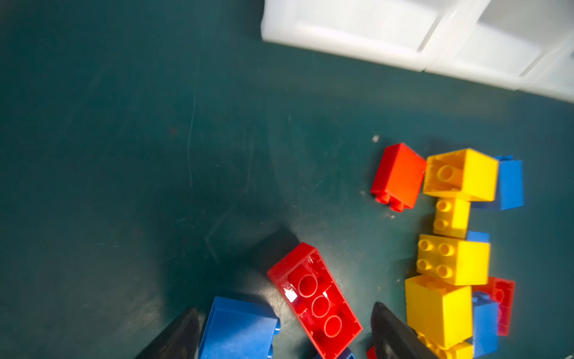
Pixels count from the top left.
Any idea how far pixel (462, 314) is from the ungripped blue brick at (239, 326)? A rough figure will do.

167 mm.

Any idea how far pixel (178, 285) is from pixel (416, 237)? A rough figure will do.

190 mm.

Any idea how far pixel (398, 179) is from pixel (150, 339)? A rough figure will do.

186 mm.

